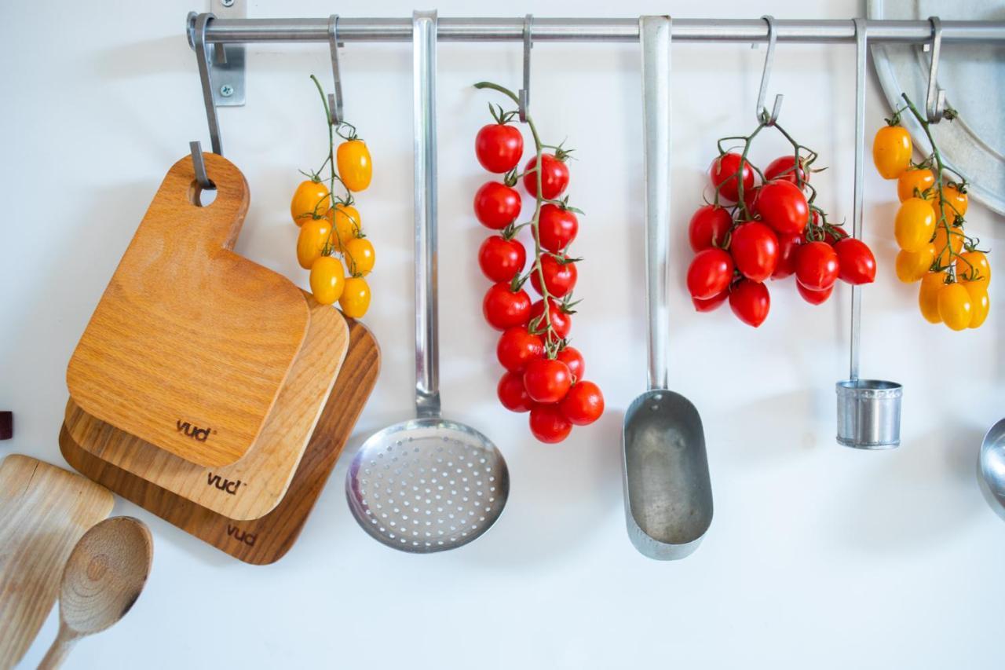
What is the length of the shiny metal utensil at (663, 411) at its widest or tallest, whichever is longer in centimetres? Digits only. 37.0
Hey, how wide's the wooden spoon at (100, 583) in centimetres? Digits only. 5.1
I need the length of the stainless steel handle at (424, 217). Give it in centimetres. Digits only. 27.2
